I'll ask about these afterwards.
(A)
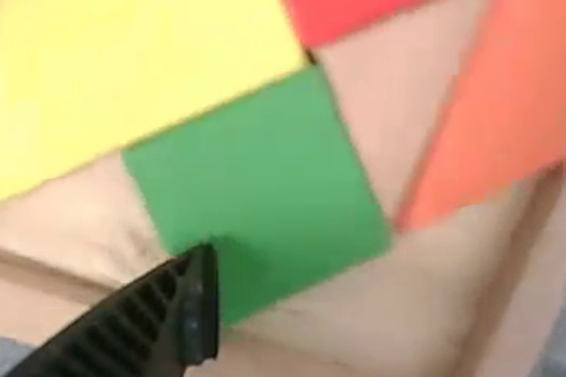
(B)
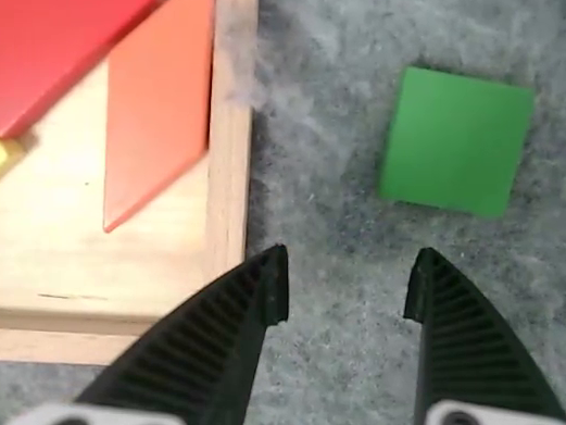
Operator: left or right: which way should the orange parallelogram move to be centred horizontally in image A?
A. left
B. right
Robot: A
